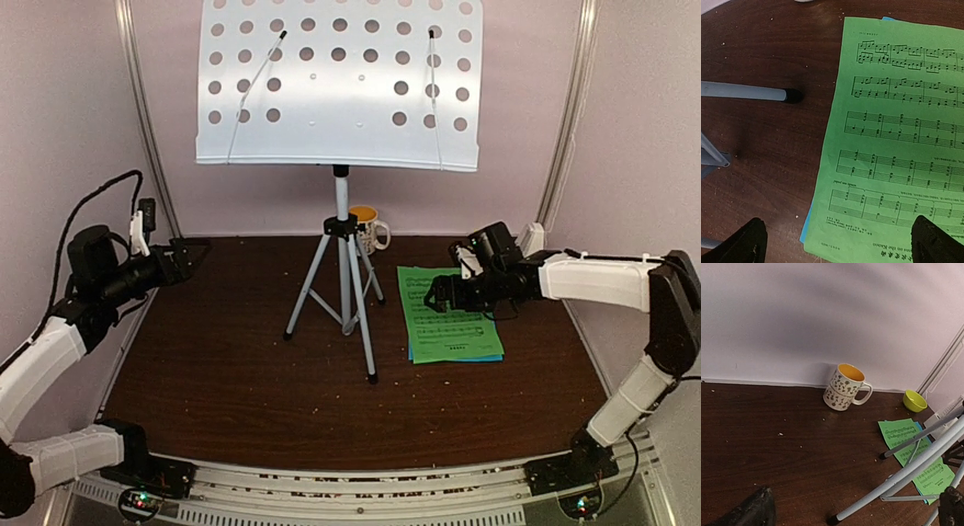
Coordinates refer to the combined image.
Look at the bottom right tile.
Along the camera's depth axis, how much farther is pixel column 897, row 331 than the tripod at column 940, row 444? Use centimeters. 41.9cm
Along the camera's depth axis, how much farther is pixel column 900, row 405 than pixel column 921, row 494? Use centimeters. 33.1cm
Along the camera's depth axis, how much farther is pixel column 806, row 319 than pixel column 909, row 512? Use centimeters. 11.4cm
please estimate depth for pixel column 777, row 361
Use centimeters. 56.2cm
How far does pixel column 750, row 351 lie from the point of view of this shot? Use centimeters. 50.3cm
